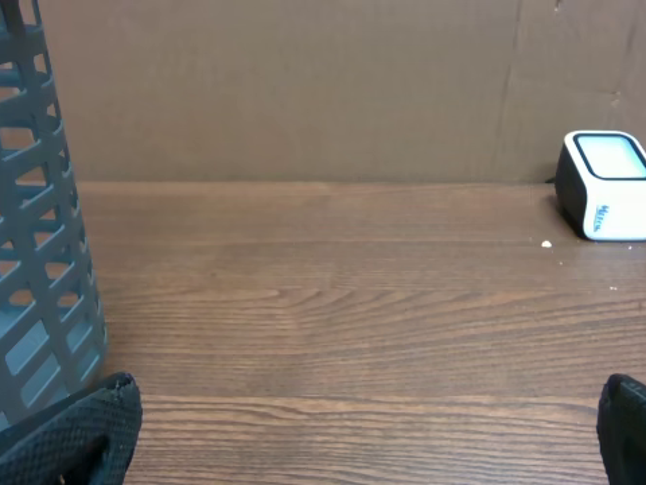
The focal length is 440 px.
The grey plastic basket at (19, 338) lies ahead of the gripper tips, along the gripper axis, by 0.089 m.
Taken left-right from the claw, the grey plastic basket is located 0.158 m to the left.
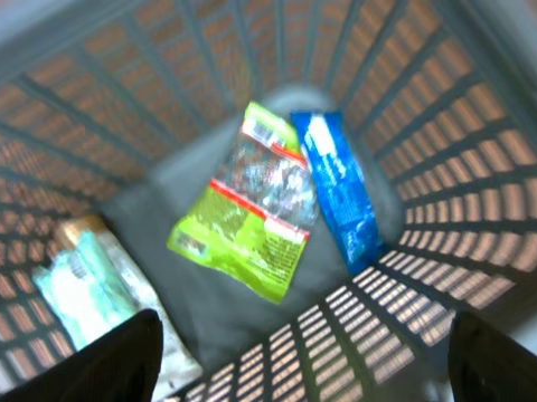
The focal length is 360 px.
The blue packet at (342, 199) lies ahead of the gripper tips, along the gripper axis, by 0.306 m.
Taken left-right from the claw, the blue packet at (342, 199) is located 0.048 m to the right.
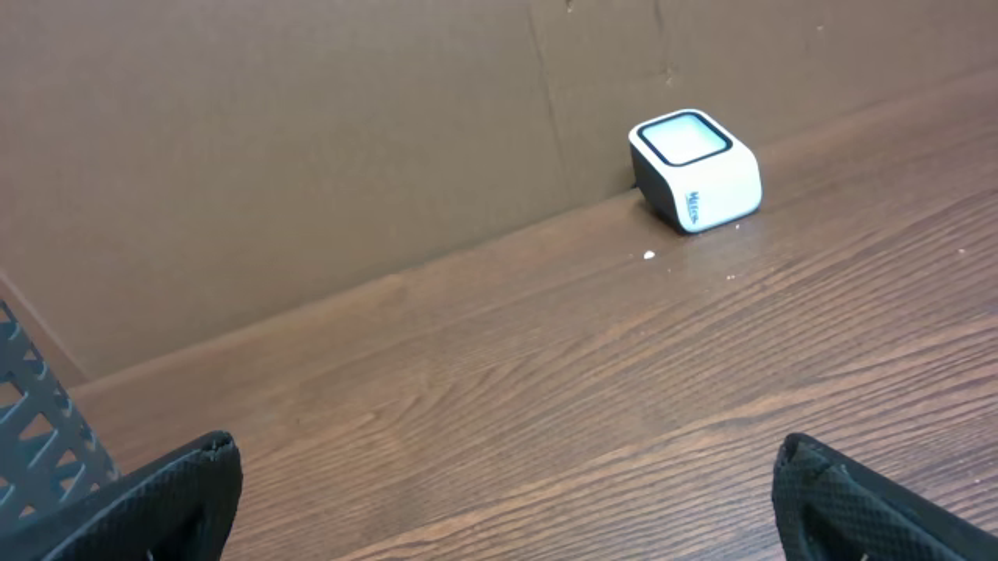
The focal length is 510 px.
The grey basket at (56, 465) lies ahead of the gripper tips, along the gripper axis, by 0.095 m.
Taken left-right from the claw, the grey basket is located 0.199 m to the left.
